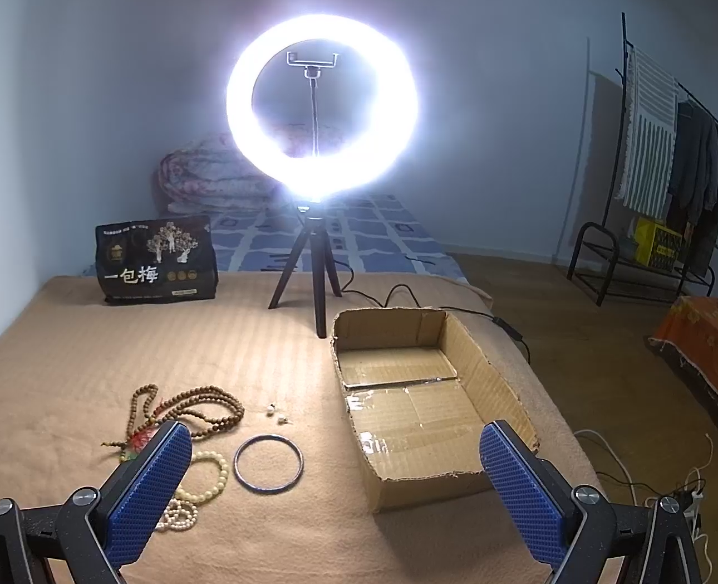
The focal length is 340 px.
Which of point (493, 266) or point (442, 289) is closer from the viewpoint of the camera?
point (442, 289)

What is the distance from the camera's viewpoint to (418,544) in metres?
0.235

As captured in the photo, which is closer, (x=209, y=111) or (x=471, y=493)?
(x=471, y=493)

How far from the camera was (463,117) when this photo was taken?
1.587 m

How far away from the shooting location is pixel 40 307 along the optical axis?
489mm

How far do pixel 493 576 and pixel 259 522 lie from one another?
216mm

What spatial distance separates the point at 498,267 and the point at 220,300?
163.2 cm

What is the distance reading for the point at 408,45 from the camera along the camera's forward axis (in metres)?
1.396

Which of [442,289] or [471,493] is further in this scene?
[442,289]

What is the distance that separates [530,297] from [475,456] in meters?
1.387

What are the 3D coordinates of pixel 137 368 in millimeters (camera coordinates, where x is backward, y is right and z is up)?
(-397, -308, -101)

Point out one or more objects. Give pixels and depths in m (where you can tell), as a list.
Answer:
- bangle [269,463]
- box [487,375]: 0.378 m

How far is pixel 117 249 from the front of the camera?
1.674 ft

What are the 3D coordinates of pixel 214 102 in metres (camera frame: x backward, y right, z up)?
(-1.367, -0.674, 0.935)

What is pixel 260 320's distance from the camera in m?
0.540

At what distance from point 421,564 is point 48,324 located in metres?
0.709

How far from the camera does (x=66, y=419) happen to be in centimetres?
28.8

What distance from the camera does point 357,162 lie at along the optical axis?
0.456 metres
